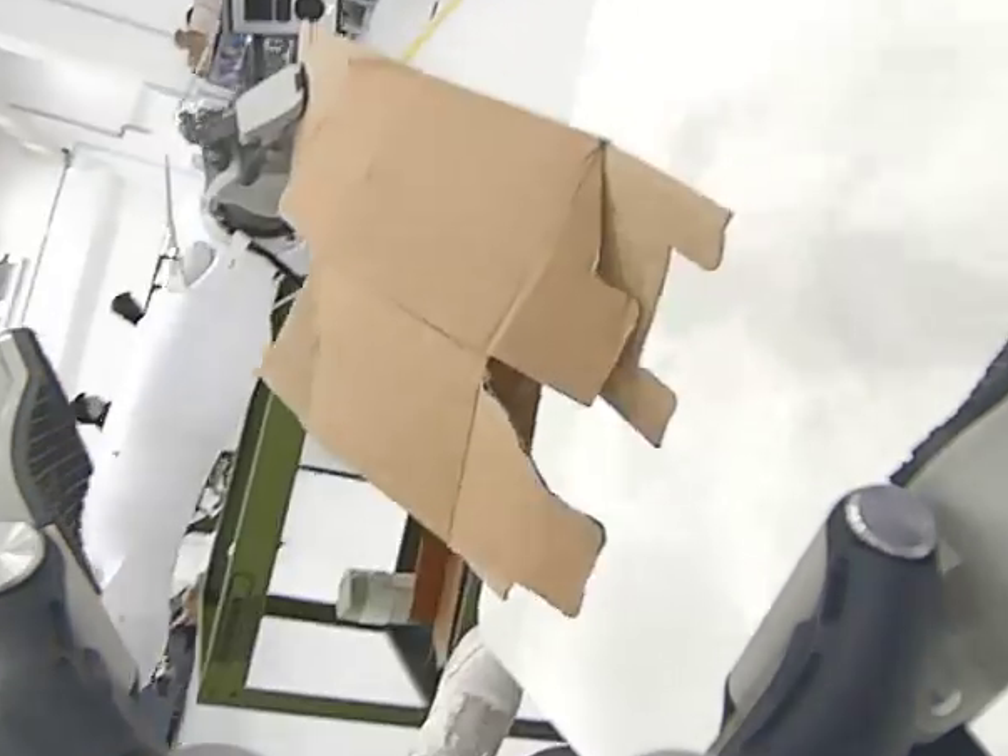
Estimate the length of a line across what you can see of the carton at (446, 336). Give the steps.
True size ≈ 14.7 cm
Edges: (384, 495), (534, 114)
Size in pixels = √((534 − 384)² + (495 − 114)²) = 409 px
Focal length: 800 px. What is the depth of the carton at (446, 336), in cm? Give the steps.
Depth = focal length × true size / size in pixels = 800 × 14.7 / 409 = 28.8 cm
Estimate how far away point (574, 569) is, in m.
0.245
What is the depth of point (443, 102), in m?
0.286
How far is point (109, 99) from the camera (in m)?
5.845
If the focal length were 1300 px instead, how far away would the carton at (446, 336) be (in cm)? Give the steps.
Depth = focal length × true size / size in pixels = 1300 × 14.7 / 409 = 46.7 cm
